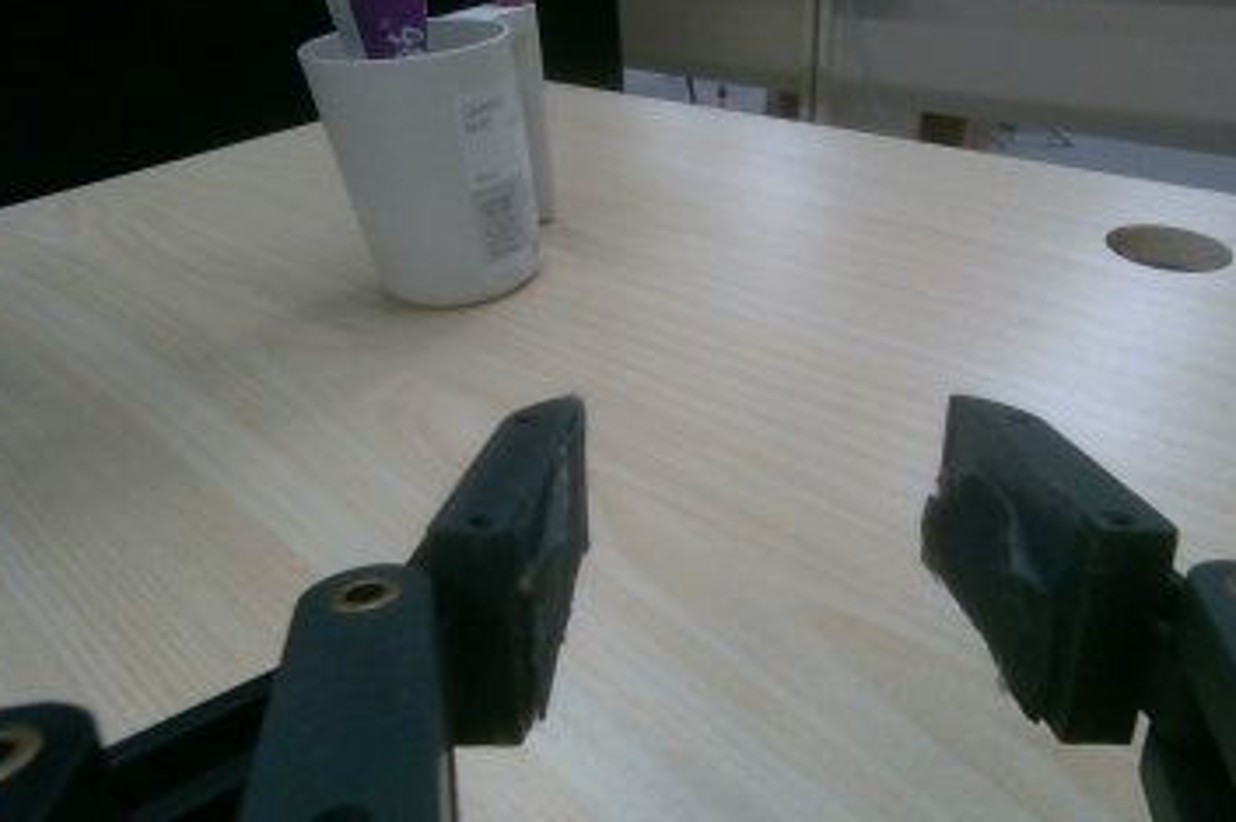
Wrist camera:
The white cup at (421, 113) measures 0.068 m across.
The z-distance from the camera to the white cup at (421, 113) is 0.261 m.
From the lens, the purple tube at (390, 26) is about 0.276 m away.
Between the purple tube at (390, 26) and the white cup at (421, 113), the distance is 0.044 m.
